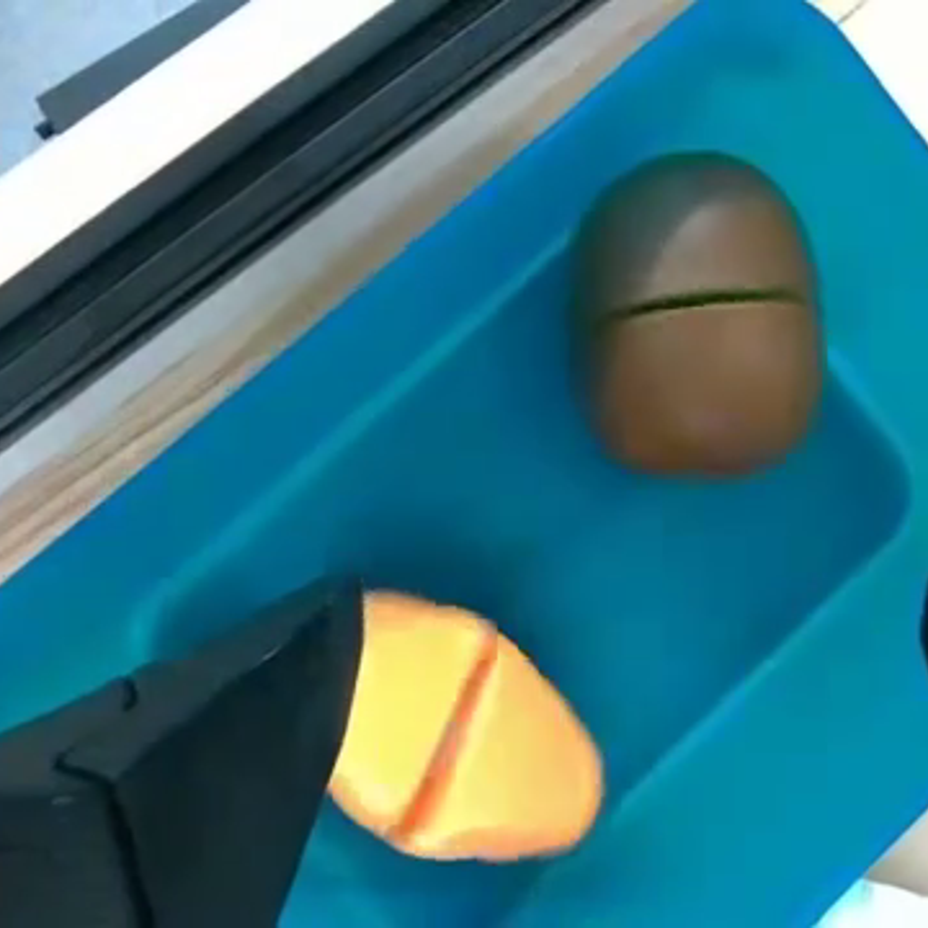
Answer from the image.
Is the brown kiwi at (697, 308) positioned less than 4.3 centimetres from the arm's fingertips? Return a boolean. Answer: False
